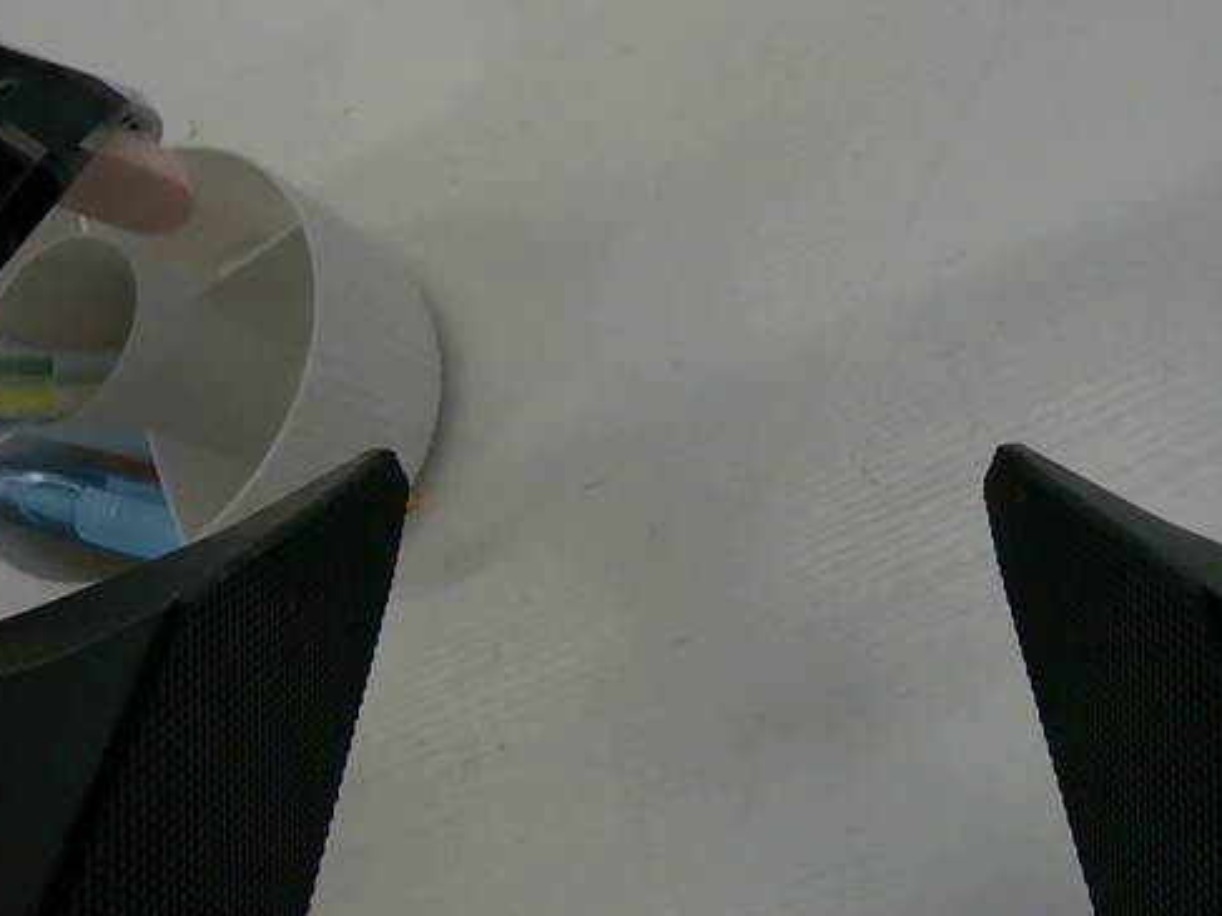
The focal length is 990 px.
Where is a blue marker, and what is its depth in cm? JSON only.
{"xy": [91, 508], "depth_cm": 31.4}
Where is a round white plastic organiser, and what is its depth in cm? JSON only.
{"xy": [269, 332], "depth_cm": 32.7}
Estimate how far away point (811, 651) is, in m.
0.316
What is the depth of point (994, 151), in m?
0.350
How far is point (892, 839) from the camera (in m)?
0.292
